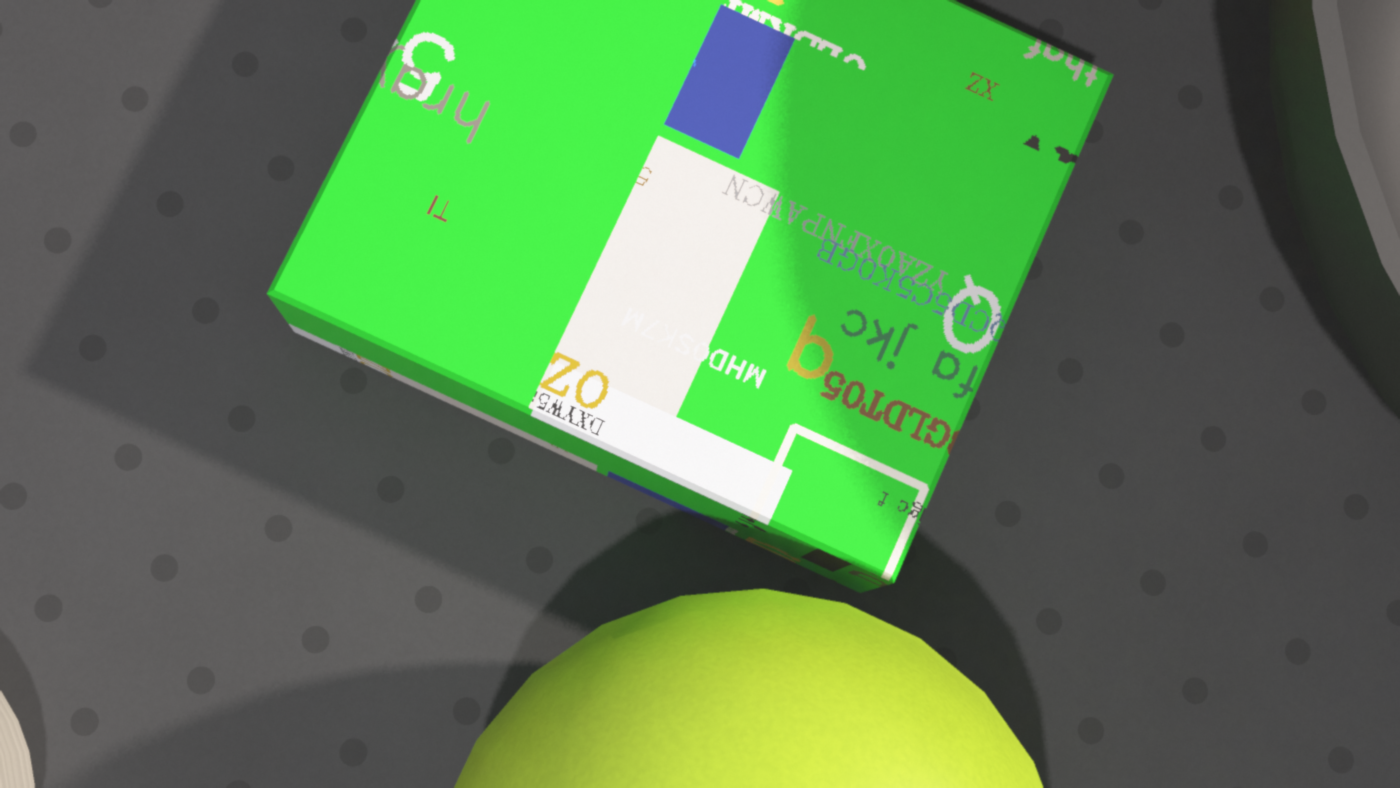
What's the range from the camera to the box near 702,242 in inches? Just the number.
=> 10.1
What's the range from the camera to the point at 918,243 in inches? Just the number.
=> 10.2
What's the range from the camera to the point at 656,457 in inches? Just the number.
=> 9.9
